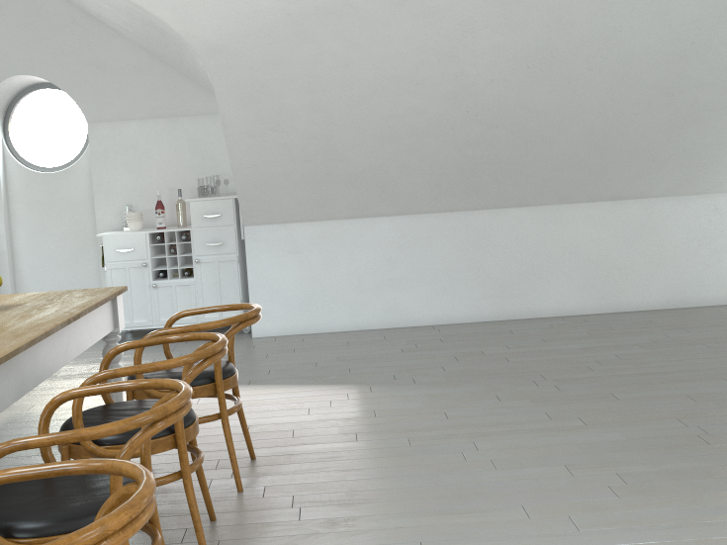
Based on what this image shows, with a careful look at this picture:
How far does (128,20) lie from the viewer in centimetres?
574

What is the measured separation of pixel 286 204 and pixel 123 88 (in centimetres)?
183

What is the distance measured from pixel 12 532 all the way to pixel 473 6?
4.06 m

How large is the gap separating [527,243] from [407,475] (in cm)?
376

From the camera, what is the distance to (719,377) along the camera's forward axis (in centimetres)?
500

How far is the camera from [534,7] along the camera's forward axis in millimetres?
5227

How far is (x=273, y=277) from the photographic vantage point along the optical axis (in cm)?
708

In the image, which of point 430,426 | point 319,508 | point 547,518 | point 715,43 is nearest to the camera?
point 547,518

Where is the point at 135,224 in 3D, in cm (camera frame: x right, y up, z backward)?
(-193, 41, -732)

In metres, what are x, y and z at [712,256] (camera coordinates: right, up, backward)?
(2.82, 0.13, -7.22)

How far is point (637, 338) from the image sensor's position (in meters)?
6.15

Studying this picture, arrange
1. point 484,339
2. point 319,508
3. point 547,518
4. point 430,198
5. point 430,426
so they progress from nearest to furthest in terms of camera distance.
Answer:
point 547,518 < point 319,508 < point 430,426 < point 484,339 < point 430,198

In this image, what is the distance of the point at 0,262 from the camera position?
7.67 metres

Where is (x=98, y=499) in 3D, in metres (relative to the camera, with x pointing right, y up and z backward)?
(-0.67, -0.58, -2.24)

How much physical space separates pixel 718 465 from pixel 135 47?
5336mm

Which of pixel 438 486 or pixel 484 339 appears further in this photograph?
pixel 484 339

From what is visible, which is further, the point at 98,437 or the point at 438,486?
the point at 438,486

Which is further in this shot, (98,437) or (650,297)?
(650,297)

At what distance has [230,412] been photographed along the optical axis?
369cm

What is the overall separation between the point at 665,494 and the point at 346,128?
3.49m

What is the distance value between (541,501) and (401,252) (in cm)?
390

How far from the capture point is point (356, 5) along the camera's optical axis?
200 inches

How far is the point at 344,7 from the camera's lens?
509 centimetres
